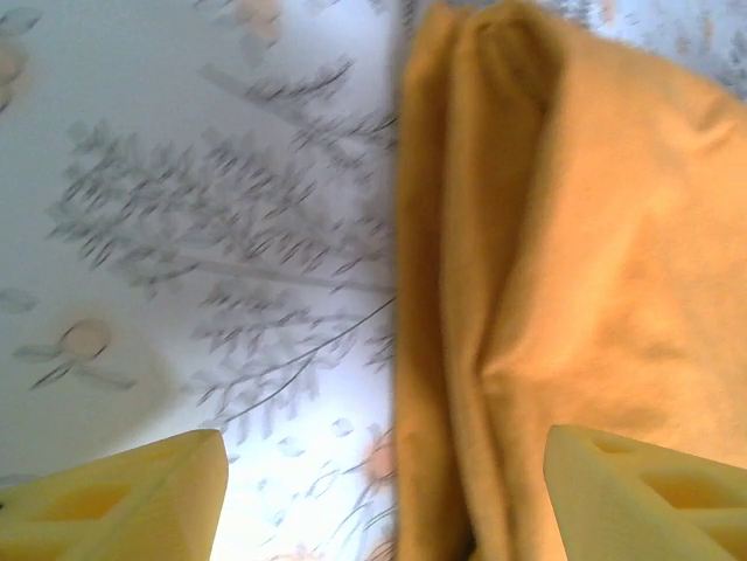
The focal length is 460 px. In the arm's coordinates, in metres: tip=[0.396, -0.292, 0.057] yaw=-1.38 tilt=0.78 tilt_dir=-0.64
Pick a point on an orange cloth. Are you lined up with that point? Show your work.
Orange cloth: at (572, 181)
Spot straight below the gripper: (304, 412)
Gap right in the picture ≈ 0.047 m
Gap up in the picture ≈ 0.059 m
Picture right, in the arm's axes = (cos(yaw), sin(yaw)) = (cos(-1.38), sin(-1.38)) = (0.190, -0.982)
Picture up, in the arm's axes = (-sin(yaw), cos(yaw)) = (0.982, 0.190)
Move = gap right × picture right + gap up × picture up = 0.047 × (0.190, -0.982) + 0.059 × (0.982, 0.190) = (0.067, -0.035) m
New position = tip + move = (0.396, -0.292) + (0.067, -0.035) = (0.463, -0.327) m
Length of the move = √(0.067² + (-0.035)²) = 0.076 m
Lined up (within 0.02 m)? 0.076 ≥ 0.02, so no
